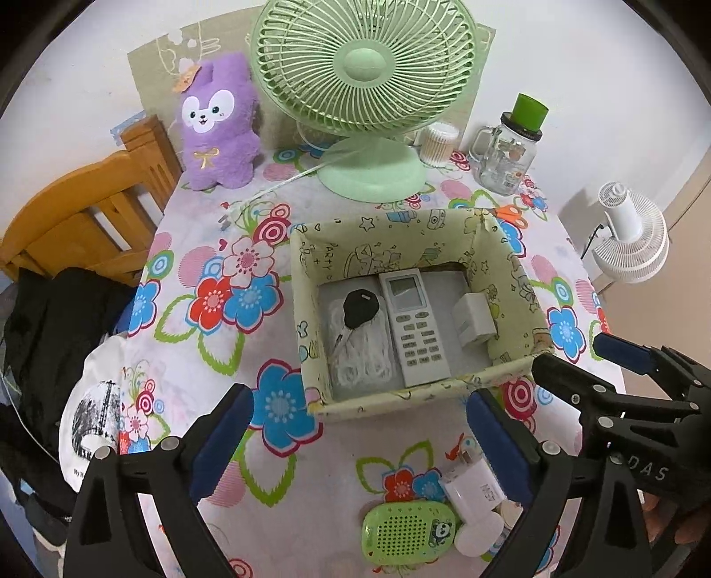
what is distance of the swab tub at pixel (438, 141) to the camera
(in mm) 375mm
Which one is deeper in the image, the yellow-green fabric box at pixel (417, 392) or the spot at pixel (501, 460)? the yellow-green fabric box at pixel (417, 392)
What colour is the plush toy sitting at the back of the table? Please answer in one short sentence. The plush toy is purple.
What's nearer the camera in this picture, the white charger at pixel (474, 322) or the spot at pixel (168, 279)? the white charger at pixel (474, 322)
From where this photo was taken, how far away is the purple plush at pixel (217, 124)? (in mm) 279mm
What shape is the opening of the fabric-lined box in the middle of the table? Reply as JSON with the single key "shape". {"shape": "rectangular"}
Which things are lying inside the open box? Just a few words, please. remote control, coiled white cable, black round-headed item, white block
